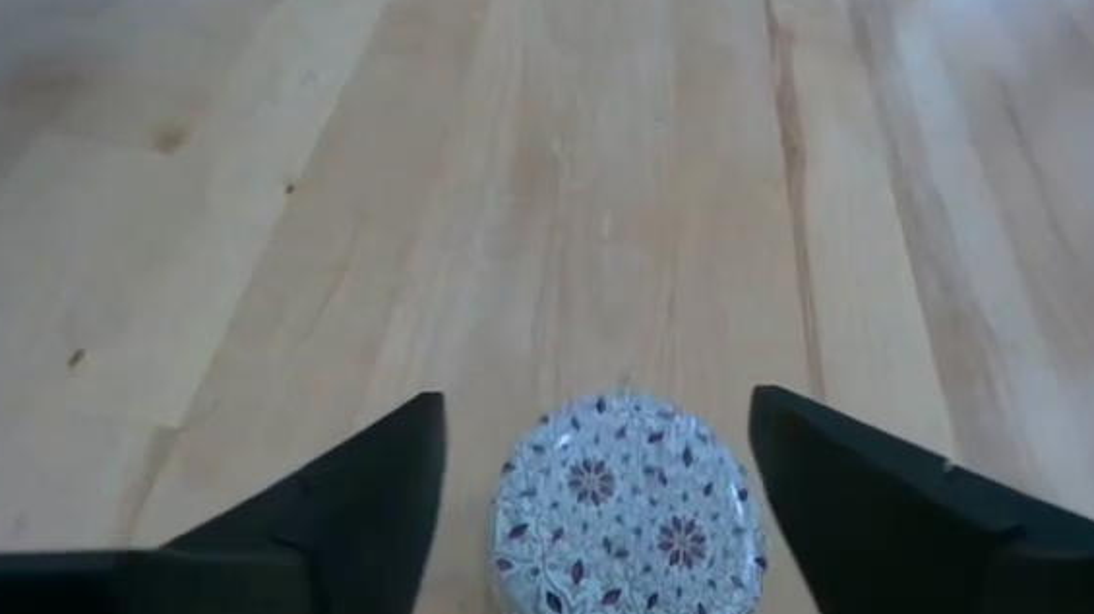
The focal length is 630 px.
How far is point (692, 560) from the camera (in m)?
0.134
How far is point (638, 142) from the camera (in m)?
0.262
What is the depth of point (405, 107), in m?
0.256
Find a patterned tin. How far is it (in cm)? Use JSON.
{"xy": [626, 520], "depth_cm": 13.6}
